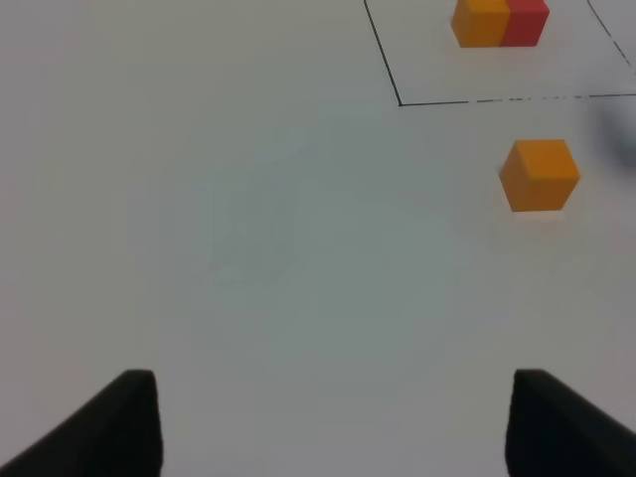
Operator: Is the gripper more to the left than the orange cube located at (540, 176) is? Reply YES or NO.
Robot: YES
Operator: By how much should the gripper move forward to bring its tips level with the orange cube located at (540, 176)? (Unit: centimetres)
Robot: roughly 33.5 cm
